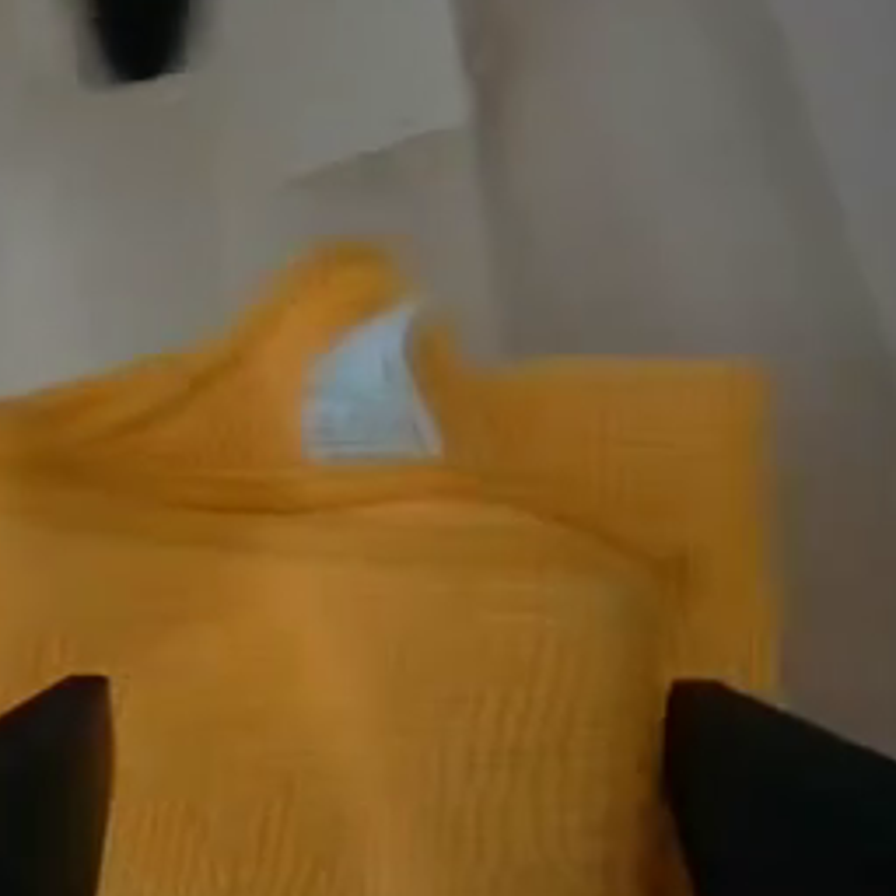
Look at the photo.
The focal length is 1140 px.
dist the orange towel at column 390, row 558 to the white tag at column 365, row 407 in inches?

About 0.8 inches.

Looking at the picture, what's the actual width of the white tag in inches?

About 0.5 inches.

